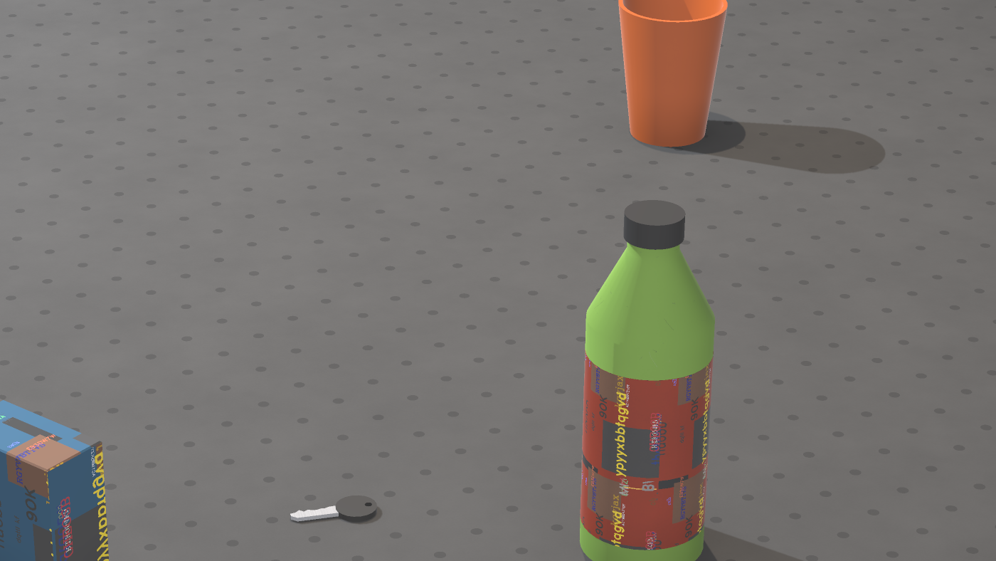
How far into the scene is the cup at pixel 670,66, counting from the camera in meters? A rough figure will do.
About 1.9 metres.
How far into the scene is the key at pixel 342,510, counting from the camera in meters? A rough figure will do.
About 1.5 metres.
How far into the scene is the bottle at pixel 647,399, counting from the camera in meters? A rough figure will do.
About 1.4 metres.
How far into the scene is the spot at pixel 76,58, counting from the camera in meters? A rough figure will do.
About 2.0 metres.
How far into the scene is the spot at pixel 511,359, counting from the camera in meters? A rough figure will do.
About 1.6 metres.
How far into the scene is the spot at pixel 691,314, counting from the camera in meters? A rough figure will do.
About 1.4 metres.
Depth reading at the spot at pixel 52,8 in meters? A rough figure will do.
About 2.1 metres.
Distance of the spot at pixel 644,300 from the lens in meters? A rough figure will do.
About 1.4 metres.
